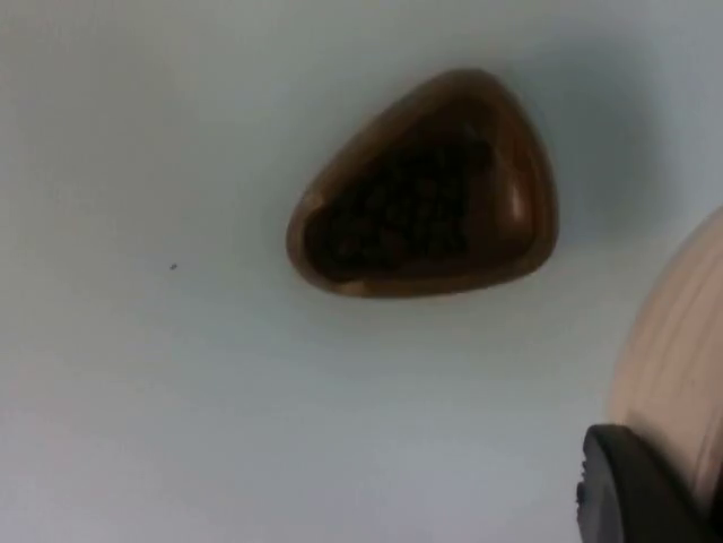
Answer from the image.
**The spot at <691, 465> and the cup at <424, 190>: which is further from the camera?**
cup at <424, 190>

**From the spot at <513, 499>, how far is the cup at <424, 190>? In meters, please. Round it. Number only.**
0.13

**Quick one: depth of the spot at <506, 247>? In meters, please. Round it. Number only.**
0.25

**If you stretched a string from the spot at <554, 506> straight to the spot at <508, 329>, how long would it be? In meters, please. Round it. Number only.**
0.07

